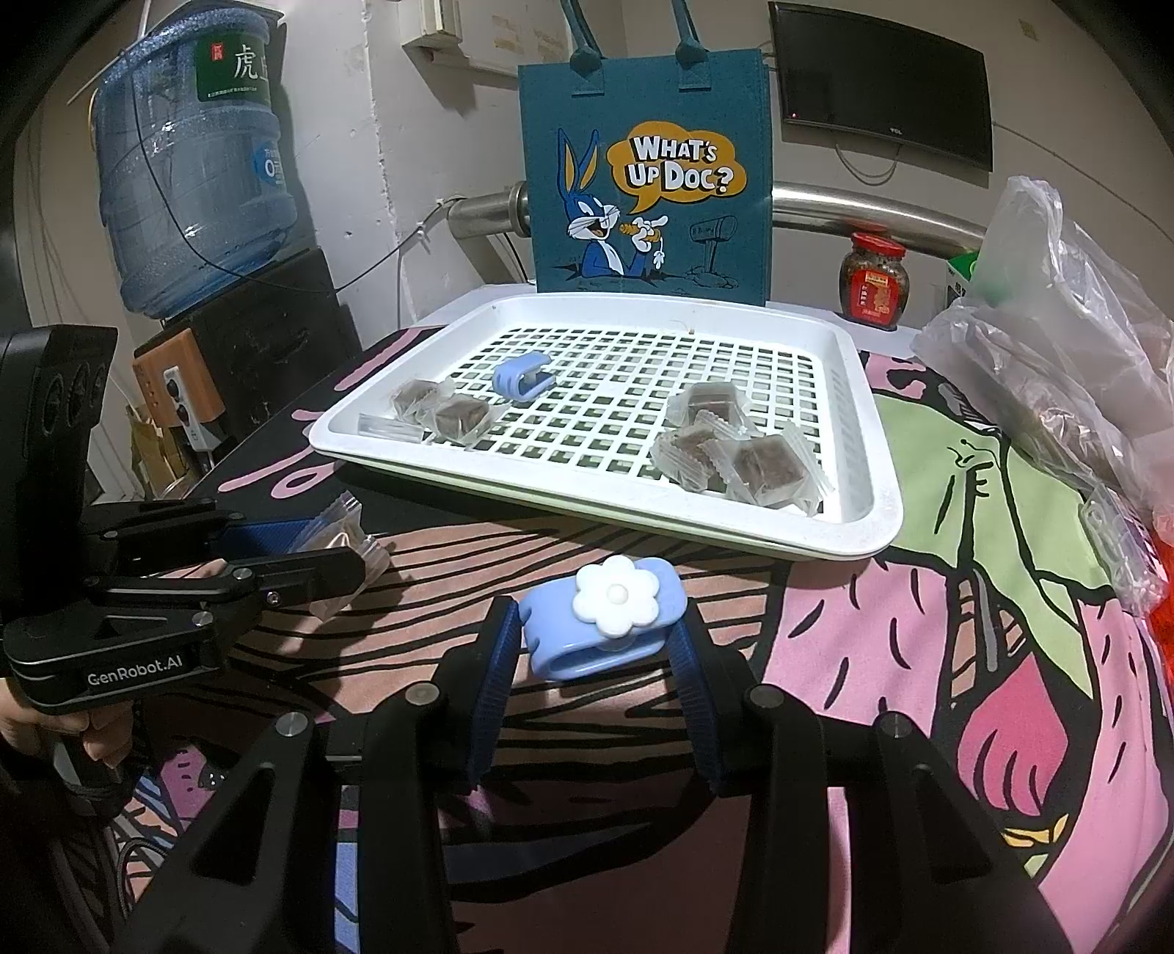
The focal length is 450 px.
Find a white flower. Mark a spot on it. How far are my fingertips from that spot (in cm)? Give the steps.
Where the fingertips would meet: pixel (594, 617), depth ≈ 12.9 cm
White flower: pixel (617, 594), depth ≈ 10.5 cm
Forward = object depth - fingertip depth = 10.5 - 12.9 = -2.4 cm
Right of the fingertips ≈ 0.5 cm
Down from the fingertips ≈ -1.2 cm
Distance = √(forward² + right² + down²) = √((-2.4)² + 0.5² + (-1.2)²) = 2.7 cm
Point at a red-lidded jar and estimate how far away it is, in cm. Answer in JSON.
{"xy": [874, 279], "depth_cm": 36.8}
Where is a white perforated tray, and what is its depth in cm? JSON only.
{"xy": [572, 452], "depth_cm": 23.1}
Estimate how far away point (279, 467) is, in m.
0.273
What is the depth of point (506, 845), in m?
0.104
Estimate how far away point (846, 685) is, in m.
0.132
